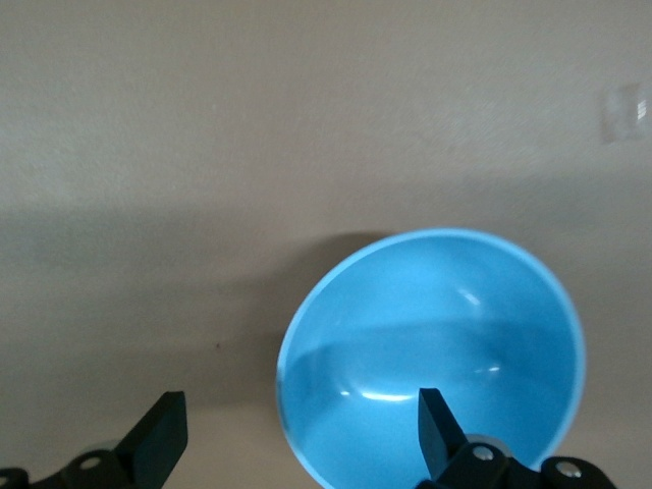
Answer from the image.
Measure the surface at (568, 351) to the surface at (527, 464), straight line. Spell it out.
two inches
the depth at the surface at (527, 464)? Spell it out.
seven inches
What is the direct line distance between the surface at (185, 246) and the surface at (607, 385)? Spell it out.
ten inches
Of the surface at (185, 246) and the surface at (568, 351), which has the smaller depth?
the surface at (568, 351)
